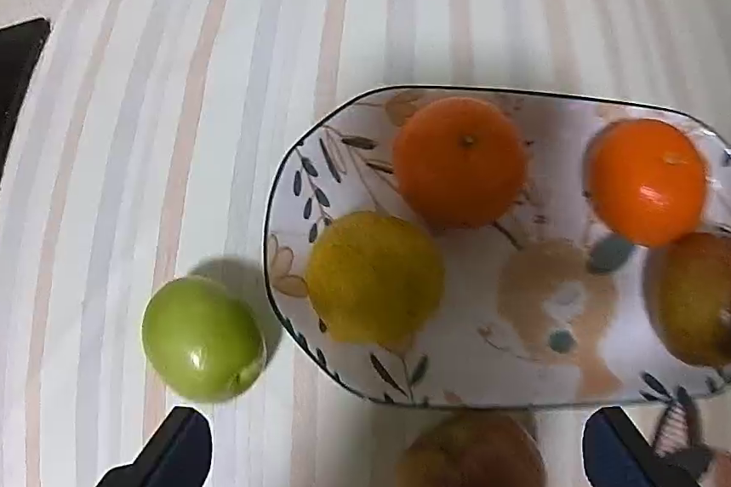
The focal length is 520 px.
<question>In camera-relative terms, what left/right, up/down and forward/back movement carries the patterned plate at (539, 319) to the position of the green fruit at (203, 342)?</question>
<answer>0.153m to the left, 0.006m down and 0.044m back.</answer>
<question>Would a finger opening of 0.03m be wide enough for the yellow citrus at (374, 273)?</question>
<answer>No.</answer>
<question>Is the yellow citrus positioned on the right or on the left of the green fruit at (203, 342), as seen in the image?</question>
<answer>Right.</answer>
